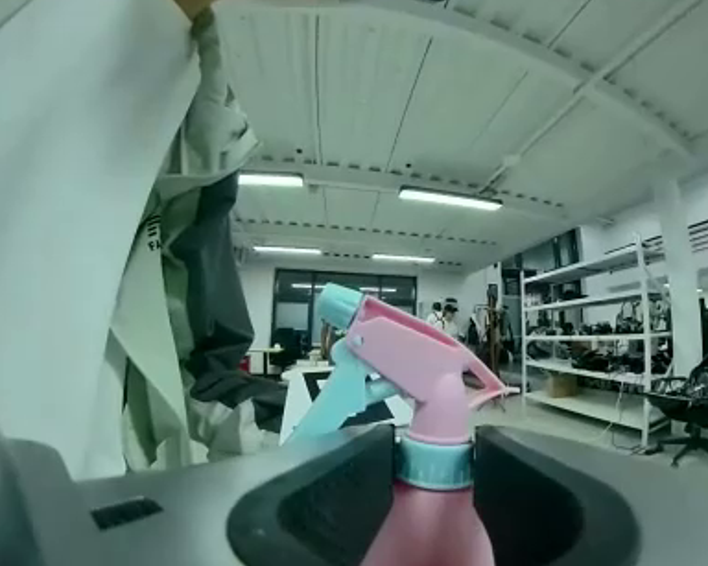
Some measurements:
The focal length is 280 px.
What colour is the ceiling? The ceiling is white, with a slight greenish tint.
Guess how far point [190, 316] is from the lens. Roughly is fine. Point [190, 316] sits about 0.5 metres away.
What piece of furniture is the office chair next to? The white shelving rack
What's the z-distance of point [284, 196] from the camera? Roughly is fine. That's 3.7 metres.
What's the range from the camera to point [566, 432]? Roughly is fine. 2.0 metres.
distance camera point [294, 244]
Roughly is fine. That's 4.9 metres.
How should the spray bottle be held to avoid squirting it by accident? By its body, away from the trigger
